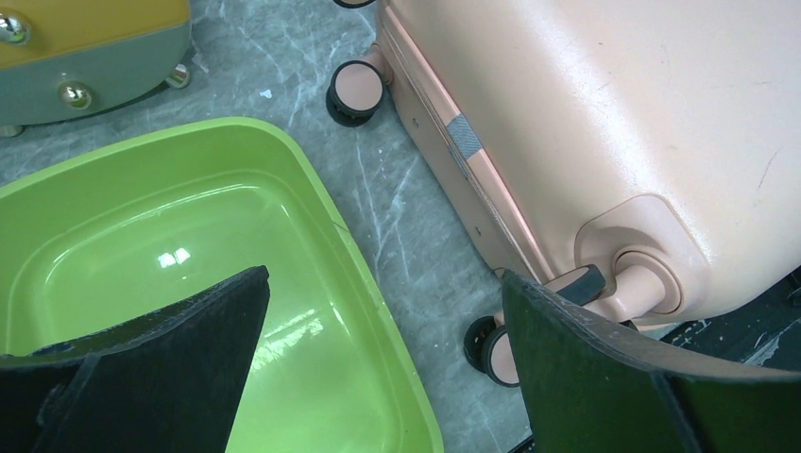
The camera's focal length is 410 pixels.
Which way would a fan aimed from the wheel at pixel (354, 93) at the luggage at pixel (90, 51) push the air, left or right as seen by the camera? Left
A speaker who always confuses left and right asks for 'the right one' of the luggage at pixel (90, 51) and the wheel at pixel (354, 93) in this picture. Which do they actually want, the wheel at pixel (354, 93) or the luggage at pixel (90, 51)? The luggage
